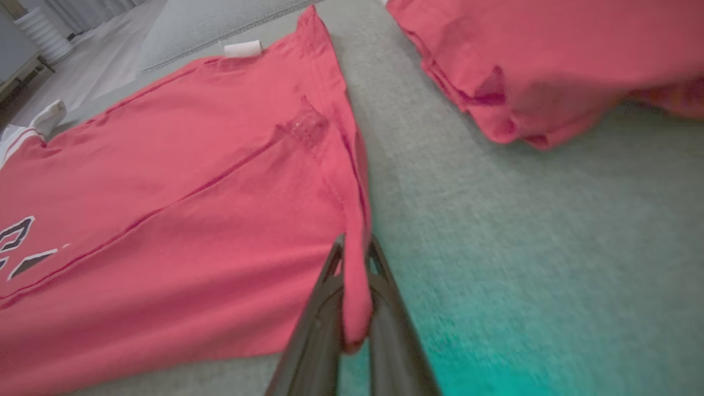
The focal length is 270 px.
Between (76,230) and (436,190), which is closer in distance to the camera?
(436,190)

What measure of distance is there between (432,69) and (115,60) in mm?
2414

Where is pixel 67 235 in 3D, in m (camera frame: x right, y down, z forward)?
(-0.162, 0.009, 0.147)

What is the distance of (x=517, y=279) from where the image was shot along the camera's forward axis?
0.301 ft

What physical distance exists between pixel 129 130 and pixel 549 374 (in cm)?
26.7

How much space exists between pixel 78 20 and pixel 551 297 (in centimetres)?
428.2

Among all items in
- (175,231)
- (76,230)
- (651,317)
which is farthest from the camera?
(76,230)

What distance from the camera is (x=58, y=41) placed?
2.12 m

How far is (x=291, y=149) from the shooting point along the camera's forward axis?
13.4 cm

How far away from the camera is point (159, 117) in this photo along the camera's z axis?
18.7 centimetres

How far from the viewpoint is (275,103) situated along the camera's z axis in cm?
16.2

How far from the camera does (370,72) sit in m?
0.16

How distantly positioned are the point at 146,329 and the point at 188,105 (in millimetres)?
148

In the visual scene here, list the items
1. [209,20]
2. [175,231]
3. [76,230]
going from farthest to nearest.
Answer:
[209,20], [76,230], [175,231]

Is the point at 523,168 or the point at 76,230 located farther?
the point at 76,230

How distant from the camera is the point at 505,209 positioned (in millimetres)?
103

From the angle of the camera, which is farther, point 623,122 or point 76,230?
point 76,230

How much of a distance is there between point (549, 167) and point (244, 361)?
0.462ft

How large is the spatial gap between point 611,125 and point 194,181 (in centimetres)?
19.2

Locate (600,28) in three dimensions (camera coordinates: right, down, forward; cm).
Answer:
(9.0, -7.0, 9.3)

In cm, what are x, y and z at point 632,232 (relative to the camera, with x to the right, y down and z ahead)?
(9.6, 0.5, 8.9)

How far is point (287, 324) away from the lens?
99mm

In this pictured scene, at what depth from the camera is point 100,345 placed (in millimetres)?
112
